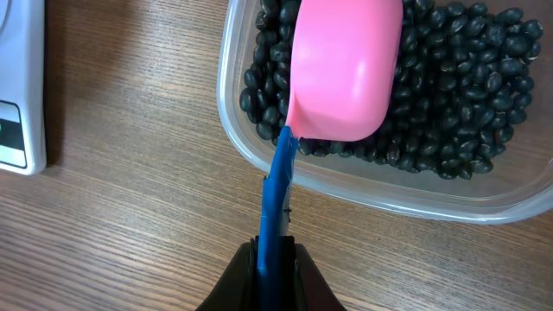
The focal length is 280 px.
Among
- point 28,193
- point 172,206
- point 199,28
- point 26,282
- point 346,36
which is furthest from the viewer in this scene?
point 26,282

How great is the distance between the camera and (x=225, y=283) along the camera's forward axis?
0.07 meters

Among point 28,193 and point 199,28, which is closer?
point 199,28

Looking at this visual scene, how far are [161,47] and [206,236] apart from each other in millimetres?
152

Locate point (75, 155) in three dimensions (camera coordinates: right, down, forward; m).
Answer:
(-0.172, 0.000, 0.241)

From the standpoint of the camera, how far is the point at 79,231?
0.25m

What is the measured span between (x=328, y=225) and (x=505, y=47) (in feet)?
0.48

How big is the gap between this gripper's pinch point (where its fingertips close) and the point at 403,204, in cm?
7.0

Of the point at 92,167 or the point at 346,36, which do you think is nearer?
the point at 346,36

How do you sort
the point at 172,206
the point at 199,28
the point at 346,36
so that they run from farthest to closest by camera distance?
1. the point at 172,206
2. the point at 199,28
3. the point at 346,36

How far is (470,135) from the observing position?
14.4cm

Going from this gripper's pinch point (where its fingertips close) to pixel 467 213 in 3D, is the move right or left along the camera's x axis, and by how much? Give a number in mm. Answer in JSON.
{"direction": "right", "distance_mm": 85}

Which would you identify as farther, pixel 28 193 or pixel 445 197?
pixel 28 193

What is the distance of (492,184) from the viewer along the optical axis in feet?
0.60

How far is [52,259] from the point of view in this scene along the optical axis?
0.873ft

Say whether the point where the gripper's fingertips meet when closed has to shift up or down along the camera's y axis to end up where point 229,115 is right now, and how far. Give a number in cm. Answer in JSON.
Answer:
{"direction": "up", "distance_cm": 5.3}

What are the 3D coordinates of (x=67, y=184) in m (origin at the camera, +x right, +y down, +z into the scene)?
(-0.183, 0.026, 0.247)

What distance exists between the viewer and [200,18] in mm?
201

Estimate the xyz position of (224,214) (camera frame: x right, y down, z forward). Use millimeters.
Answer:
(-39, 48, 224)

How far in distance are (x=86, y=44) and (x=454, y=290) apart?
0.34m

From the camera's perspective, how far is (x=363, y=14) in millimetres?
121

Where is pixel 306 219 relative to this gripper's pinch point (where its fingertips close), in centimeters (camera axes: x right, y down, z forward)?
(2.5, 1.4, 11.7)

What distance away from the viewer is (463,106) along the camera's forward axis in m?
0.14

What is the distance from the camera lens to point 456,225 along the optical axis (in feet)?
0.63

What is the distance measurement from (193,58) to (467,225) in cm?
22.8

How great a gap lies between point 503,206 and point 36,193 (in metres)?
0.35

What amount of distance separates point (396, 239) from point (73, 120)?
0.903ft
